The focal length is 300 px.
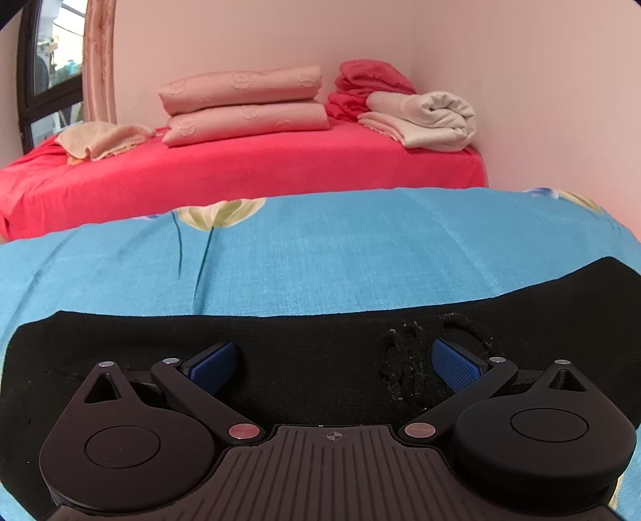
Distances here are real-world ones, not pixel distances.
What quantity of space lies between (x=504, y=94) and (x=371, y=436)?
958mm

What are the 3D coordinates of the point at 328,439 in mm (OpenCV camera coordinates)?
(-1, 38, 60)

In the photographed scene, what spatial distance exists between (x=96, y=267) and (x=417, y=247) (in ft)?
0.964

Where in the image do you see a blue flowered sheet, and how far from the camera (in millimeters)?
[321, 248], 240 millimeters

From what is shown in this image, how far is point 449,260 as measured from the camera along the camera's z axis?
229mm

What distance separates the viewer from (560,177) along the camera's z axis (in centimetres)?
53.8

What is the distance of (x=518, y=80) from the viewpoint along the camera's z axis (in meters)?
0.585

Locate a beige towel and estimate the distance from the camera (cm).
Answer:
(96, 140), 67.1 cm

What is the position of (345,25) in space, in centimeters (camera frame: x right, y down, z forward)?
(5.8, -106.7, 96.0)

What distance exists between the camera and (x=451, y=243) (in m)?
0.248

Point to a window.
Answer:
[43,67]

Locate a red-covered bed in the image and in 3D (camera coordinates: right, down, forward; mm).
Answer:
(240, 168), at (-210, -238, 633)

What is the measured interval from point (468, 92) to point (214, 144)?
2.736ft

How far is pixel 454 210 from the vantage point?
0.995 feet

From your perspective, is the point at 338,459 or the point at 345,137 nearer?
the point at 338,459

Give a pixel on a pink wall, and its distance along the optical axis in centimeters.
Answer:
[541,100], 53.2 centimeters

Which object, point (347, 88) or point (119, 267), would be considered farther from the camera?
point (347, 88)

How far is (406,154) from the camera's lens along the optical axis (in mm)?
704

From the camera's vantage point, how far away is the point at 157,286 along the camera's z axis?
0.658 ft

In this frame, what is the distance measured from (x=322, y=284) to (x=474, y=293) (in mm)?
110

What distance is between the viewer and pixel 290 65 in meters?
1.030

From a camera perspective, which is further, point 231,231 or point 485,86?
point 485,86
